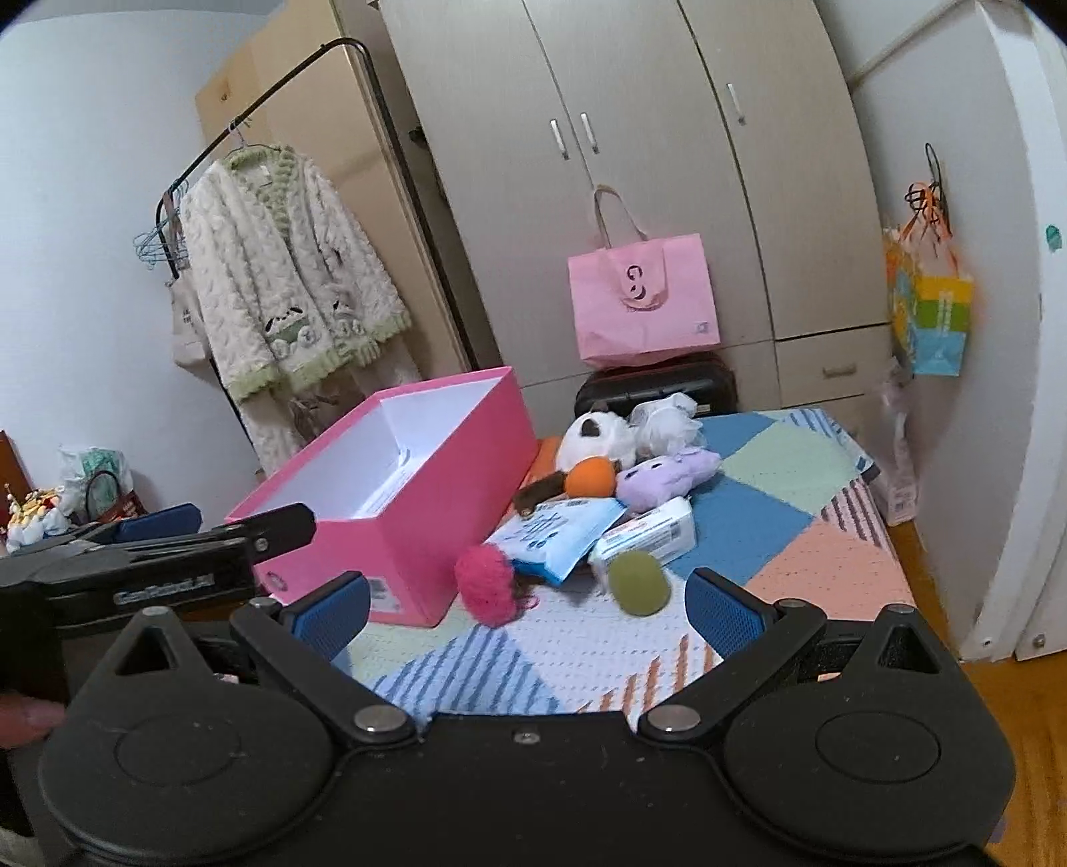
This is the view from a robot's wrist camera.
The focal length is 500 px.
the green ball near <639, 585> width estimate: 0.038 metres
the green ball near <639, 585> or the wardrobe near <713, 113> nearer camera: the green ball
